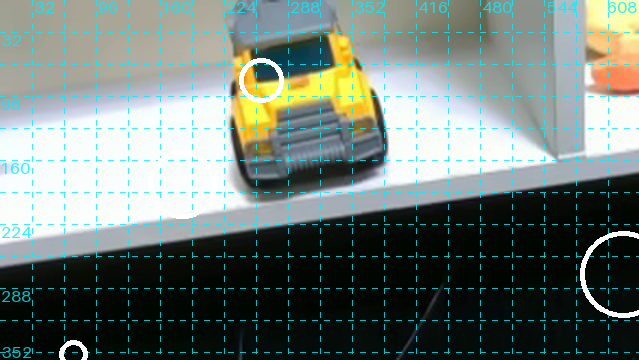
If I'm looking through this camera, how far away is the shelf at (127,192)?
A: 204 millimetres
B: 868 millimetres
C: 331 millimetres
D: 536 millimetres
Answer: C
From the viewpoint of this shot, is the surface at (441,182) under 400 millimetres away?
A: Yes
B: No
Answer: A
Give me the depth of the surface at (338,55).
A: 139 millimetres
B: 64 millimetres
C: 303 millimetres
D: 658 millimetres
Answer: C
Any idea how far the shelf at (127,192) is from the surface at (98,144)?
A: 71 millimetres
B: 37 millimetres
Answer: A
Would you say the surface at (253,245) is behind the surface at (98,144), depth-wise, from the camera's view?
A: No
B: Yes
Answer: B
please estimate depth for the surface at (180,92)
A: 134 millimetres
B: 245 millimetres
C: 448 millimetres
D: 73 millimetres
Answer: C
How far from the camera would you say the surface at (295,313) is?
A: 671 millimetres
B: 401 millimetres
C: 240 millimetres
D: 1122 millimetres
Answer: B
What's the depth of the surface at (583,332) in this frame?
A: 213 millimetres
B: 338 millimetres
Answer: B
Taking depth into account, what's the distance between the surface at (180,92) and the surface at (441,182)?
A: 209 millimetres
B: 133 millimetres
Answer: A
